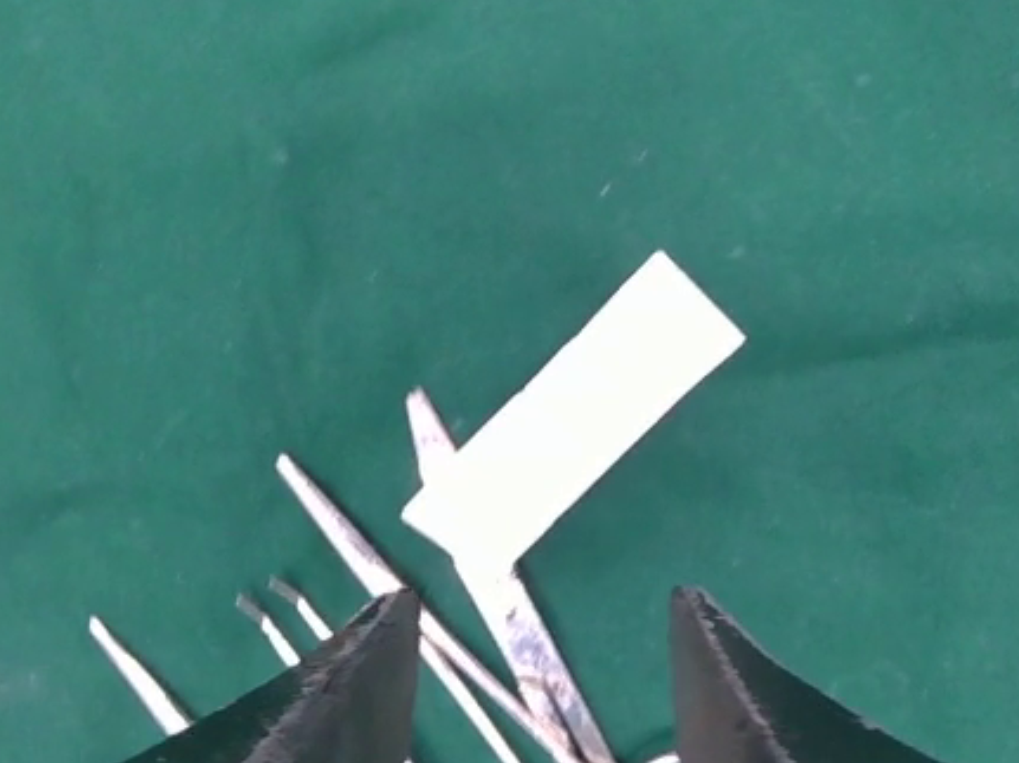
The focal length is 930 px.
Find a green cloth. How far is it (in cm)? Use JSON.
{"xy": [211, 159], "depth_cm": 16.9}
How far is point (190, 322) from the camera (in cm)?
17.8
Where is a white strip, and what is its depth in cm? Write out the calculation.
Position in the image: (658, 336)
Edges: (447, 549), (703, 294)
Size in pixels = sqrt((703 - 447)^2 + (549 - 294)^2) = 361 px
True size: about 7.2 cm
Depth = focal length * true size / size in pixels = 930 * 7.2 / 361 = 18.5 cm
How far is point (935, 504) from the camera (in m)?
0.181
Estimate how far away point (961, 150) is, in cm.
16.1
